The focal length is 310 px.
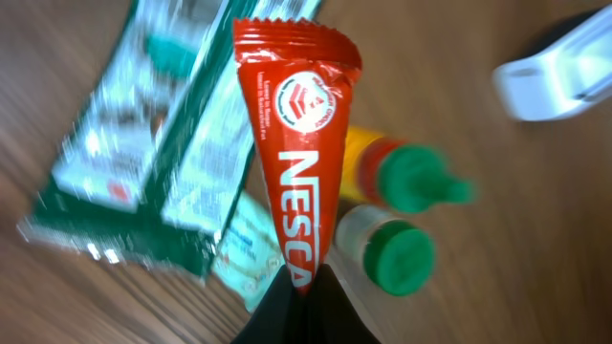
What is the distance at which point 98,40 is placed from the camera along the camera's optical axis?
0.243m

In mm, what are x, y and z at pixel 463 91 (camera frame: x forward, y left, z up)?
(408, -206, 107)

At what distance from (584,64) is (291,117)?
18.54 inches

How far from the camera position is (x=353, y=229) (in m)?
0.319

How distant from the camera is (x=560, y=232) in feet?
1.809

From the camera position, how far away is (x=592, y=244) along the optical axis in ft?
1.970

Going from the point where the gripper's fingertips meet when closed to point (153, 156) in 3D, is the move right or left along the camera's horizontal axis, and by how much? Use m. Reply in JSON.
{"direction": "left", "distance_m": 0.122}

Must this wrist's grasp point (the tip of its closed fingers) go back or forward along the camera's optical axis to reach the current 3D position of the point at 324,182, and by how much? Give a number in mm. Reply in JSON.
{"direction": "back", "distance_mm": 22}

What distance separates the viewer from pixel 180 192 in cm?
25.3

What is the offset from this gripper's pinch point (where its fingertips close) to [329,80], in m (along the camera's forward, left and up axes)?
(-0.028, -0.006, 0.054)

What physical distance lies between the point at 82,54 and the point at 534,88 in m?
0.486

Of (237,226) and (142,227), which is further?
(237,226)

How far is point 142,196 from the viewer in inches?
9.61

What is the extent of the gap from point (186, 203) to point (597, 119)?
684 millimetres

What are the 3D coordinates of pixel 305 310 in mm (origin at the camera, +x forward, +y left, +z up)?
(77, 0, -34)

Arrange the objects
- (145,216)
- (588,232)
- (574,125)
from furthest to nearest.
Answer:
(588,232) > (574,125) > (145,216)

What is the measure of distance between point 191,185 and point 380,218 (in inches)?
7.11

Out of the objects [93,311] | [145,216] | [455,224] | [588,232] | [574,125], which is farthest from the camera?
[588,232]

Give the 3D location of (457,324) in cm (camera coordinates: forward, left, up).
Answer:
(46.9, -22.9, -23.2)

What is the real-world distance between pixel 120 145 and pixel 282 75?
0.225 m

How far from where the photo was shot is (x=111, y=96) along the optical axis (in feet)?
0.787

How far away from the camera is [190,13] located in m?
0.254

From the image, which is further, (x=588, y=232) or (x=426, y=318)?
(x=588, y=232)

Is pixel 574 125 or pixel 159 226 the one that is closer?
pixel 159 226

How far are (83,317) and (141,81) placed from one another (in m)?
0.208

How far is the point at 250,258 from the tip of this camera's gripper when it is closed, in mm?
211

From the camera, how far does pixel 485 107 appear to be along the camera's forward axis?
42.9 cm
